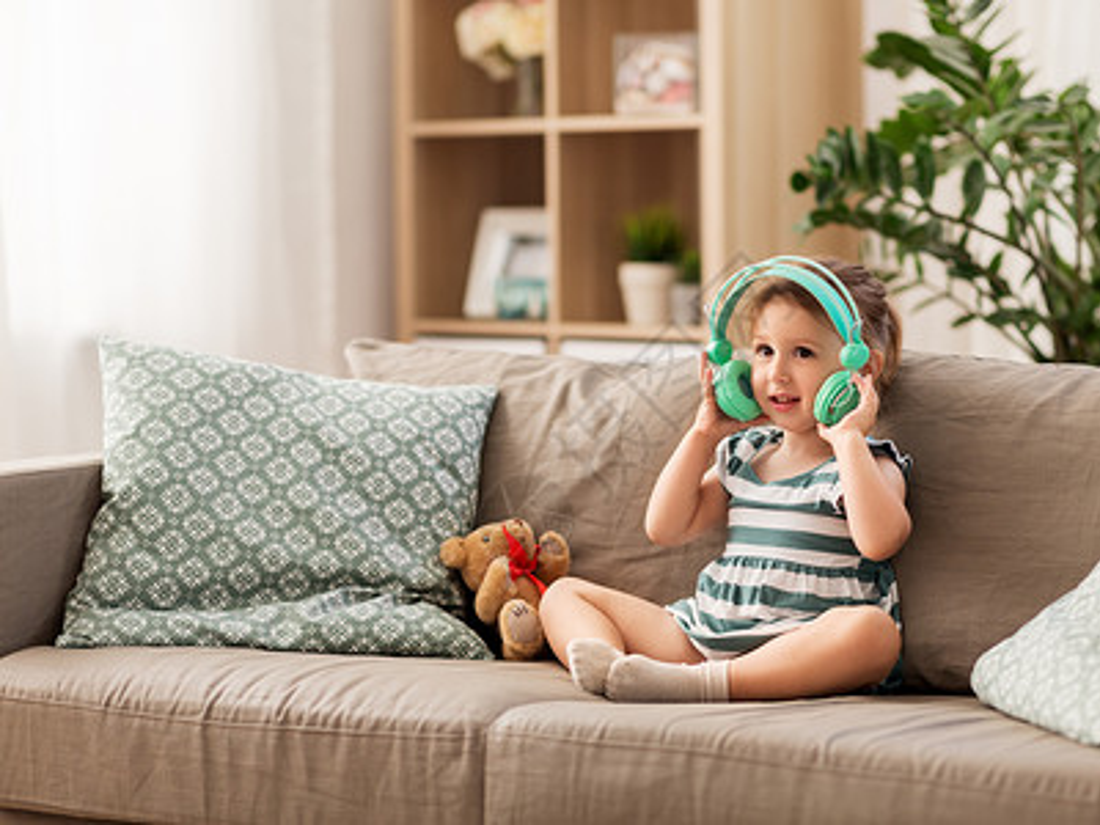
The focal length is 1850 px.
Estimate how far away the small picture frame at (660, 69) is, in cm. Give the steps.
Endpoints: (613, 74), (697, 74)
Physical size ≈ 17.7 cm
Apparent size = 697 - 613 = 84 px
Depth = focal length * physical size / apparent size = 1850 * 17.7 / 84 = 389.8 cm
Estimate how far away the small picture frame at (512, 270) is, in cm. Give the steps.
Endpoints: (506, 207), (506, 319)
Physical size ≈ 25.1 cm
Apparent size = 319 - 207 = 112 px
Depth = focal length * physical size / apparent size = 1850 * 25.1 / 112 = 414.6 cm
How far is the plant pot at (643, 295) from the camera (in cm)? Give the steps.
Endpoints: (646, 262), (646, 330)
Physical size ≈ 14.6 cm
Apparent size = 330 - 262 = 68 px
Depth = focal length * physical size / apparent size = 1850 * 14.6 / 68 = 397.2 cm
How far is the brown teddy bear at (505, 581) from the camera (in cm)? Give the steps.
Endpoints: (512, 518), (512, 660)
Physical size ≈ 19.0 cm
Apparent size = 660 - 518 = 142 px
Depth = focal length * physical size / apparent size = 1850 * 19.0 / 142 = 247.5 cm
